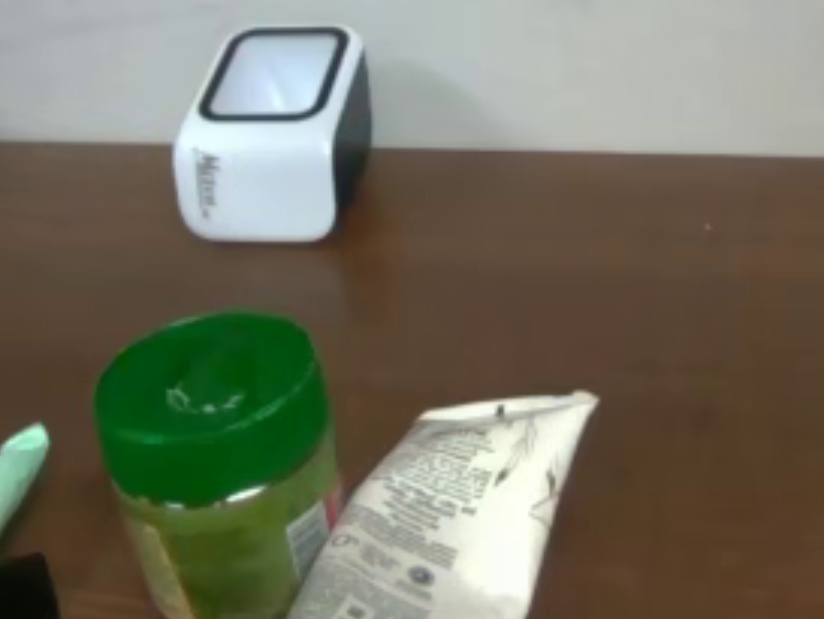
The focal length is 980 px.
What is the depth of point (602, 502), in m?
0.354
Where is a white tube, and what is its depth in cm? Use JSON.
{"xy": [412, 608], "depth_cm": 27.6}
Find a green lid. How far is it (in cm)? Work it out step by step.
Position in the image: (209, 400)
Opposite edges: (102, 433), (320, 385)
Apparent size = √((320 - 102)² + (433 - 385)²) = 223 px
Actual size ≈ 6.1 cm
Depth = focal length · actual size / apparent size = 980 · 6.1 / 223 = 26.8 cm
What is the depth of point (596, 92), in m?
0.617
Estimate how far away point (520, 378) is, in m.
0.424
